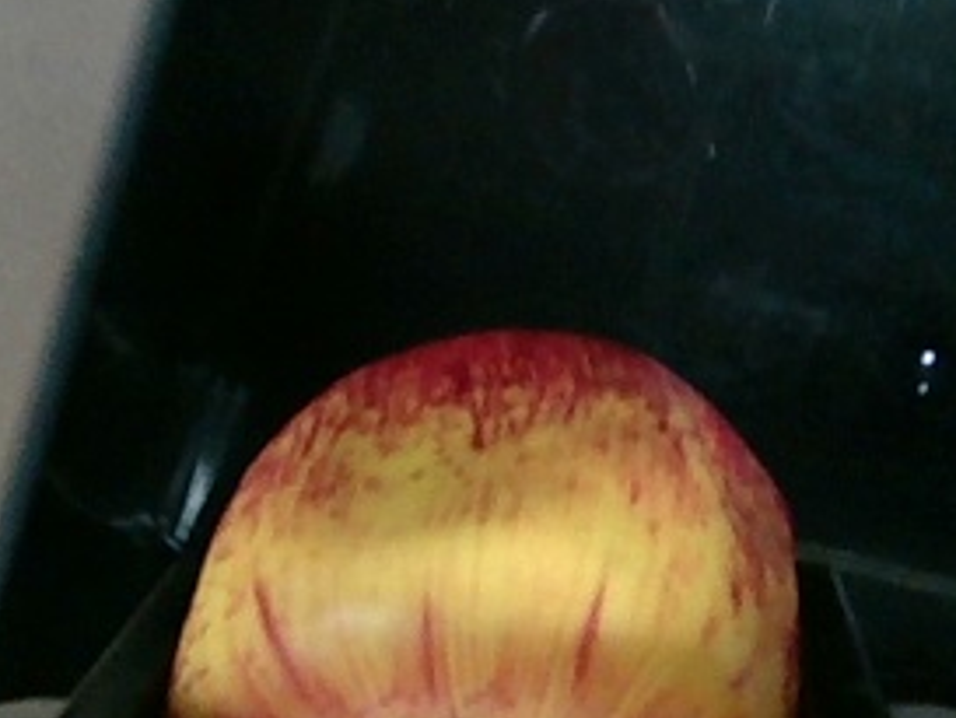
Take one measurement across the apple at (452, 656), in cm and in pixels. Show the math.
Real size ~ 5.9 cm
Edges: (176, 656), (796, 656)
Size in pixels = 796 - 176 = 620 px
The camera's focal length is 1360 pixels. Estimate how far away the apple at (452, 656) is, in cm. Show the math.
Distance from the camera = focal length * real size / size in pixels = 1360 * 5.9 / 620 = 12.9 cm
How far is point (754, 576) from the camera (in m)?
0.13
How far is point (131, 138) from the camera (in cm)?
21.0
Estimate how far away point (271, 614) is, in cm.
12.3
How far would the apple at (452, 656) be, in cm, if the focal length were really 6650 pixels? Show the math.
Distance from the camera = focal length * real size / size in pixels = 6650 * 5.9 / 620 = 63.3 cm
